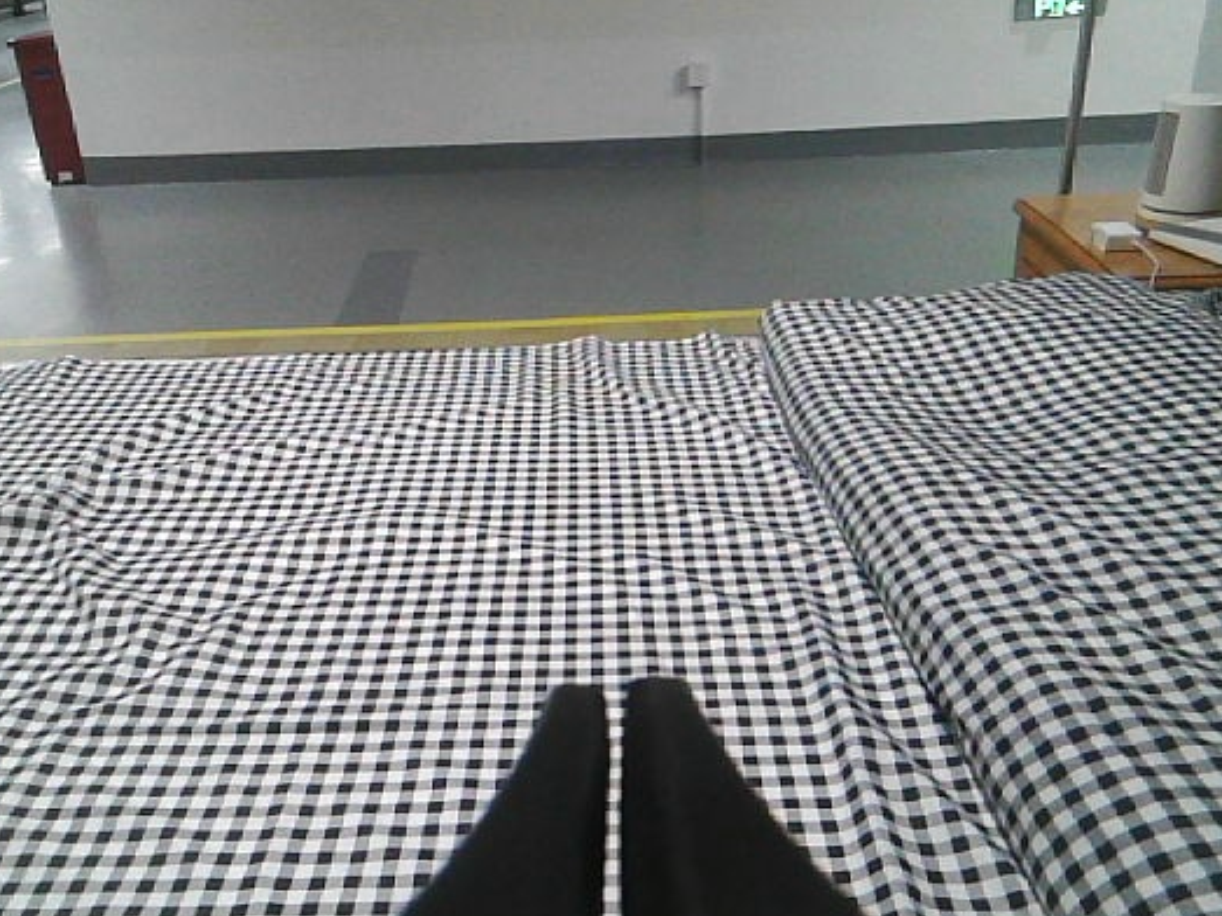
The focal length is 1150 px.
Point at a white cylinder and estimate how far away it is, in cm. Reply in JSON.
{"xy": [1190, 148], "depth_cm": 179.0}
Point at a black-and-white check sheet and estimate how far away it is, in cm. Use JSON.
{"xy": [239, 615], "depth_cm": 94.3}
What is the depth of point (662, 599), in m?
0.946
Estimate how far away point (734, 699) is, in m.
0.824
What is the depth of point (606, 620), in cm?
92.1
